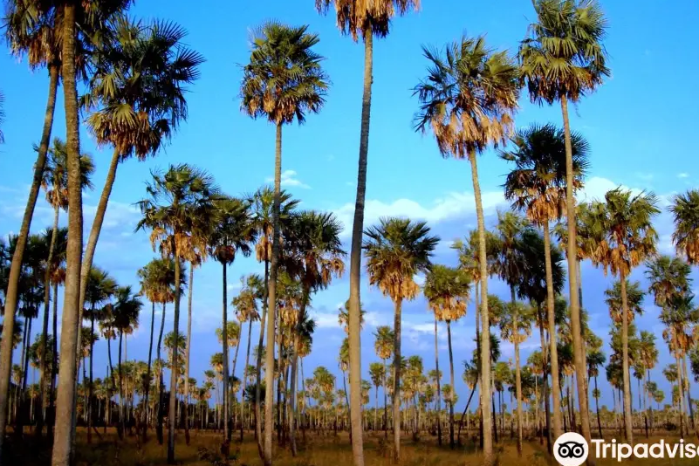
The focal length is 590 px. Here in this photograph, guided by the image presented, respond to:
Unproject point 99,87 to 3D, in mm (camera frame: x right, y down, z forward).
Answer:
(-7378, -4298, 17567)

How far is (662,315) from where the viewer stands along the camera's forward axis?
194 ft

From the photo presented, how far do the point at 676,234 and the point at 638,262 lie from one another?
3203 mm

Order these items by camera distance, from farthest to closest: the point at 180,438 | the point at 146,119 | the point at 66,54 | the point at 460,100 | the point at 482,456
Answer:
the point at 180,438 → the point at 482,456 → the point at 460,100 → the point at 146,119 → the point at 66,54

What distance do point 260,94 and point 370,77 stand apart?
915 centimetres

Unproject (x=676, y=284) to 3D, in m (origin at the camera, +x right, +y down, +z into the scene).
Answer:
(27.61, 4.31, 49.67)

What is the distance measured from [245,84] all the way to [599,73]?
14.6m

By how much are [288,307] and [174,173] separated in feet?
64.0

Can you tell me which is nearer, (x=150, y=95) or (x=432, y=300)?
(x=150, y=95)

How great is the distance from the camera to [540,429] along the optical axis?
6022 centimetres

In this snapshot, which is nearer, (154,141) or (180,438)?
(154,141)

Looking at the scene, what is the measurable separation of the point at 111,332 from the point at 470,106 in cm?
4346

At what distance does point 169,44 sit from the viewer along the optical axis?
1820 centimetres

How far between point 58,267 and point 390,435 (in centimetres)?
5576

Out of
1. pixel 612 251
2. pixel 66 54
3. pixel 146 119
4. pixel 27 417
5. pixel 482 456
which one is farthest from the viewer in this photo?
pixel 27 417

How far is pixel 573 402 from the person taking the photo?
5849 centimetres

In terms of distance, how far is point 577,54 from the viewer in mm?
22649

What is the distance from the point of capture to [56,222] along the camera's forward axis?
32419 mm

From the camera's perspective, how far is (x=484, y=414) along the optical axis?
21.3 m

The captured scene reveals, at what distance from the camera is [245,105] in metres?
26.2

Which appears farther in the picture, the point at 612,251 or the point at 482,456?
the point at 612,251

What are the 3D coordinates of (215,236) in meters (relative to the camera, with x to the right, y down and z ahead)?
(-7.67, 0.17, 34.17)

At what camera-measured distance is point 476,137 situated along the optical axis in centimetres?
2298
